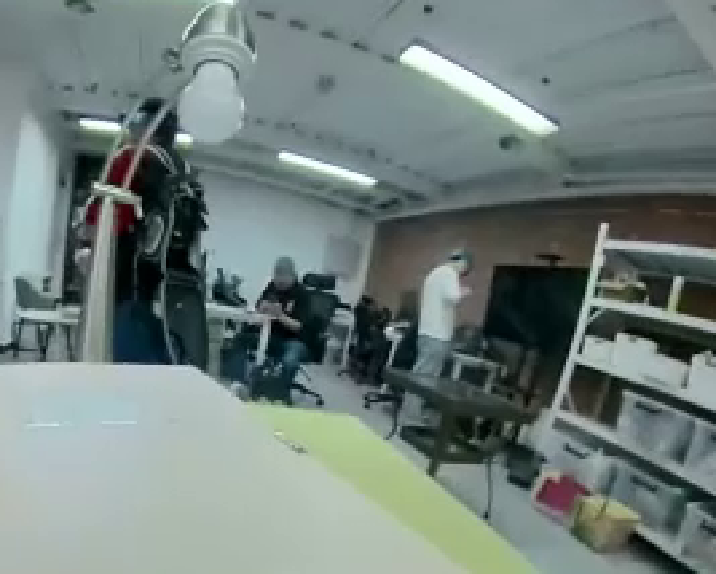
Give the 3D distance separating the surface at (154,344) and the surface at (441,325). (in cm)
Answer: approximately 261 centimetres
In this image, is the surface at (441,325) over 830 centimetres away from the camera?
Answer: nope
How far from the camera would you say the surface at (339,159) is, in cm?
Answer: approximately 535 centimetres
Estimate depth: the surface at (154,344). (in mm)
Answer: approximately 1536 millimetres
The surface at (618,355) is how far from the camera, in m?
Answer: approximately 2.70 metres
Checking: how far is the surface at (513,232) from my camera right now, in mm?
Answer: approximately 4775 millimetres
